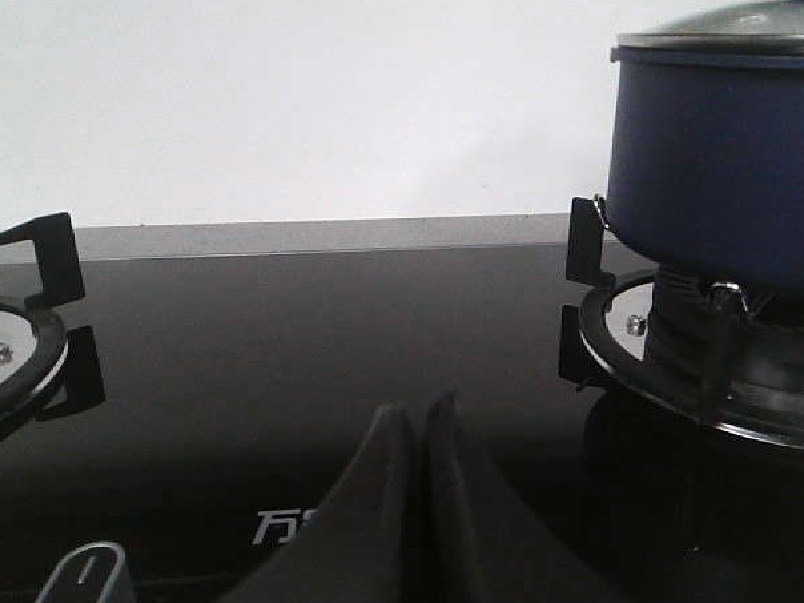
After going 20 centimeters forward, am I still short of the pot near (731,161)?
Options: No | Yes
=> No
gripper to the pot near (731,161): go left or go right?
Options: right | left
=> right
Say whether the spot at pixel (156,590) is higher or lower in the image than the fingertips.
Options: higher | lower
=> lower
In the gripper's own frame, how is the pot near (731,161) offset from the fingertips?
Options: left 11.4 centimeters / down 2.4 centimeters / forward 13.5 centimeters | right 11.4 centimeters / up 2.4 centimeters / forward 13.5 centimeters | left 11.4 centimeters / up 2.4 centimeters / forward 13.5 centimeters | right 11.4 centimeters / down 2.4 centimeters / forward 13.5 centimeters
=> right 11.4 centimeters / up 2.4 centimeters / forward 13.5 centimeters
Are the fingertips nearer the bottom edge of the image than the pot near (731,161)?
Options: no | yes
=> yes
